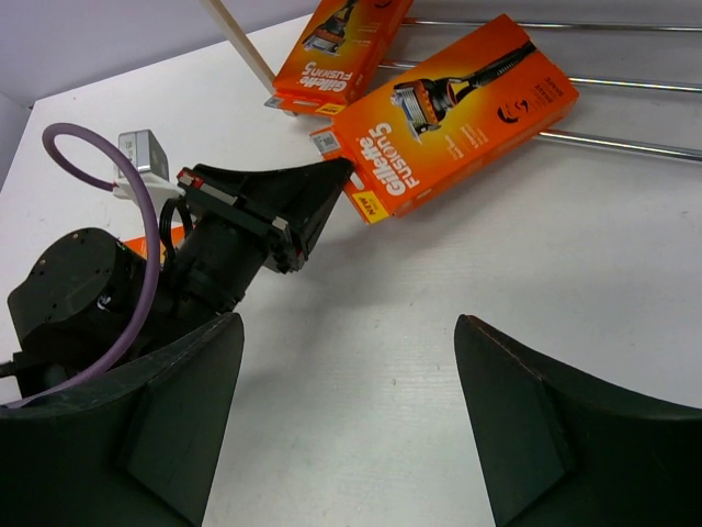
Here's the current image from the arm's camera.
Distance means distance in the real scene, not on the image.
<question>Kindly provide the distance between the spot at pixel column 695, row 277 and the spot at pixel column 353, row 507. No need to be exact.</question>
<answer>Estimated: 31 cm.</answer>
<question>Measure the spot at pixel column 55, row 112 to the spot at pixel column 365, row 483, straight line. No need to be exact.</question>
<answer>The distance is about 80 cm.</answer>
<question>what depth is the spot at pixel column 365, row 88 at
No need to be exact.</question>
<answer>Roughly 44 cm.</answer>
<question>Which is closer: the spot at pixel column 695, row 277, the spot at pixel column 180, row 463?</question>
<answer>Closer: the spot at pixel column 180, row 463</answer>
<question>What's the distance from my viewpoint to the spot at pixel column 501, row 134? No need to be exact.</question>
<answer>Depth: 34 cm.</answer>
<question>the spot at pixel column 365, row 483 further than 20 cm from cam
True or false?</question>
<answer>True.</answer>
